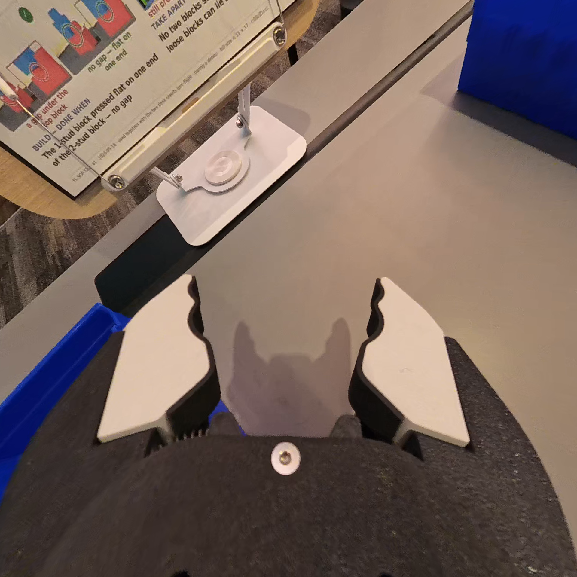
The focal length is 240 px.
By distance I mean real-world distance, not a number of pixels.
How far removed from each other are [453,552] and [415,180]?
0.321 m

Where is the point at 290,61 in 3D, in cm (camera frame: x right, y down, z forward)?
(0.7, -71.9, 76.7)

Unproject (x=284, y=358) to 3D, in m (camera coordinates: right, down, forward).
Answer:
(-0.004, 0.077, 0.265)

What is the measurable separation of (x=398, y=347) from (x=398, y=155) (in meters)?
0.301

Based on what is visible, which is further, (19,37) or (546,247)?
(546,247)

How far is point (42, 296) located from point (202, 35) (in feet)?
1.549

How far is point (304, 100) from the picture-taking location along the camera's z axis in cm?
37.5

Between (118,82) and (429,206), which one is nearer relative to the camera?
(118,82)

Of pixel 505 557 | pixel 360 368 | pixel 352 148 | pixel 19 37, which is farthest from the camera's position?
pixel 352 148

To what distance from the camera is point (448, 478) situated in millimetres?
50

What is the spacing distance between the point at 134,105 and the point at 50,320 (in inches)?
15.06

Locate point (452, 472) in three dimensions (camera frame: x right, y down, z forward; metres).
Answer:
(0.035, 0.039, 0.051)

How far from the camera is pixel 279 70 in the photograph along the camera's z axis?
1.539m

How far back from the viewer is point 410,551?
3.9 centimetres

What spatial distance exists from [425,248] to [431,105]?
20.0cm

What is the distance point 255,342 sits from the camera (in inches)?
11.07

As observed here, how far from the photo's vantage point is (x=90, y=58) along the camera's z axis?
0.180 meters

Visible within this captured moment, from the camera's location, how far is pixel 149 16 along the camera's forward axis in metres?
0.181

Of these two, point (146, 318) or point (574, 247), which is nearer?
point (146, 318)

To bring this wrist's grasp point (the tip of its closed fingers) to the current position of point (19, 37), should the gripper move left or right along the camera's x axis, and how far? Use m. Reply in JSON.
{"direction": "left", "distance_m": 0.180}

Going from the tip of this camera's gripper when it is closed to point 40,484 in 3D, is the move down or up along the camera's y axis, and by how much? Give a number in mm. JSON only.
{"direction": "down", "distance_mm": 47}

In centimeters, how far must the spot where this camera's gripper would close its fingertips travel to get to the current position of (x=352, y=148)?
26.7

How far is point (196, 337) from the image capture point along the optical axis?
3.27 inches

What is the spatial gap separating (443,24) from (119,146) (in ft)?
1.505

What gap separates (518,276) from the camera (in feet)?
0.738

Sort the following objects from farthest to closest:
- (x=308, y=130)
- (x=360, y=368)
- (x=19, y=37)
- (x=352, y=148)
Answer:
(x=308, y=130)
(x=352, y=148)
(x=19, y=37)
(x=360, y=368)

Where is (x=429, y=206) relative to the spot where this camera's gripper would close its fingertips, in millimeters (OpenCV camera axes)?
(158, -83, 124)
